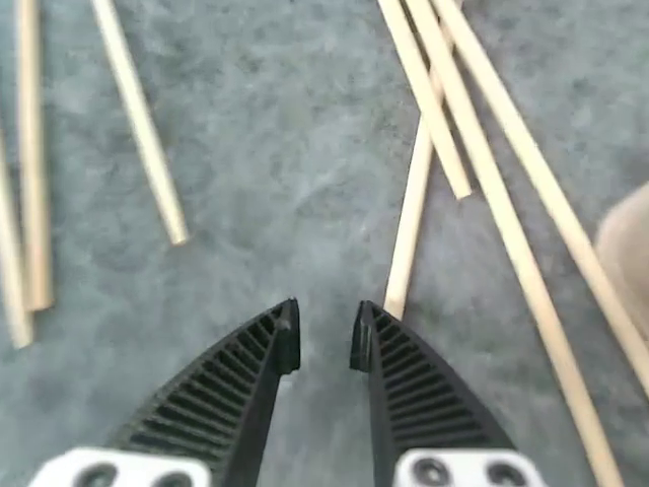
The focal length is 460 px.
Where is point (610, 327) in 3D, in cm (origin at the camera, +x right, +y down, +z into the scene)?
(7.6, 2.3, 12.7)

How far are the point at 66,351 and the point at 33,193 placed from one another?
53mm

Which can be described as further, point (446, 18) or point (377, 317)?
point (446, 18)

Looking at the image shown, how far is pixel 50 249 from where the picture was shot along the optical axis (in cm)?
14.8

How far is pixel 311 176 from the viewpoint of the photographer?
144 millimetres

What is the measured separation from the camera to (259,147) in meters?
0.148

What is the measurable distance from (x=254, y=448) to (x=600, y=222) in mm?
112

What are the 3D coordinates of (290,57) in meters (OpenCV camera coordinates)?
(-0.015, -0.062, 0.152)

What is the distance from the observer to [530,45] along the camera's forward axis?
146mm

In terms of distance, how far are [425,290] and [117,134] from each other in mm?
113

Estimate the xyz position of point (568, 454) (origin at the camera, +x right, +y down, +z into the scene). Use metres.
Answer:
(0.063, 0.057, 0.124)

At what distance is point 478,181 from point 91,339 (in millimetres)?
128

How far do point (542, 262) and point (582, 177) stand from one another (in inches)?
1.13

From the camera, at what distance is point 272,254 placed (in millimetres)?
141

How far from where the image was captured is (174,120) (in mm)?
152

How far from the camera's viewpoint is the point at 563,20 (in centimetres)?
14.6

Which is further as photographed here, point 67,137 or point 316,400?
point 67,137

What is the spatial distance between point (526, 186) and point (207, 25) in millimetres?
118

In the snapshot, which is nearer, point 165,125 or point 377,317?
point 377,317

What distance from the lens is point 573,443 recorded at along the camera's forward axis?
0.408 ft

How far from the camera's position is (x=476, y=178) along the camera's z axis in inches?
5.50
